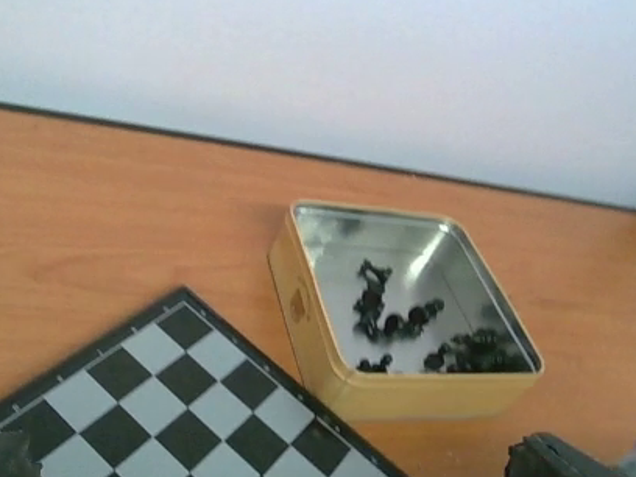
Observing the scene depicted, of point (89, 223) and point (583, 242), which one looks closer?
point (89, 223)

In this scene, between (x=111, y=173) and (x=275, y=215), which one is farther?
(x=275, y=215)

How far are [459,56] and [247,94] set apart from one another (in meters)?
0.238

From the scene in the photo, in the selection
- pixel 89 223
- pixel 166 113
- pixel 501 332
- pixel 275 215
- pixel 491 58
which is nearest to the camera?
pixel 89 223

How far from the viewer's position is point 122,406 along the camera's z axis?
36.9 cm

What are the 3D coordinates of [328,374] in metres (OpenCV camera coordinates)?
(0.006, 0.095, 0.424)

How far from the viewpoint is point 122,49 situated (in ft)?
1.938

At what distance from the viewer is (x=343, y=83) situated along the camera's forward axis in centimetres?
68.0

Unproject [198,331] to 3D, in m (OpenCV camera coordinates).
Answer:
(-0.087, 0.067, 0.436)

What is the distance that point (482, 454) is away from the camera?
0.472m

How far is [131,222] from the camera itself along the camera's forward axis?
514 mm

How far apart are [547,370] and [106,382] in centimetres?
39.8

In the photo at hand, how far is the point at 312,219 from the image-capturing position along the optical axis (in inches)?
21.67

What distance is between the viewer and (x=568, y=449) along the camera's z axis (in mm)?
88

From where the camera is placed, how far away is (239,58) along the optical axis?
2.061ft

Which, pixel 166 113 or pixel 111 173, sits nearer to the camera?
pixel 111 173

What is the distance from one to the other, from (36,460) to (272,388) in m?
0.160

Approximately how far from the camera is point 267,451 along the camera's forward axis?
38.6 centimetres

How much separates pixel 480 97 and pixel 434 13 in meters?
0.135

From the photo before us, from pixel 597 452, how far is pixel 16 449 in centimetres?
53.3

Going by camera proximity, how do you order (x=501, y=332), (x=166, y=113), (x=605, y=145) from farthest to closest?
(x=605, y=145), (x=166, y=113), (x=501, y=332)

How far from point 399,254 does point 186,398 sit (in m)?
0.285

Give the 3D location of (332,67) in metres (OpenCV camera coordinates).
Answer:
(0.015, -0.184, 0.663)
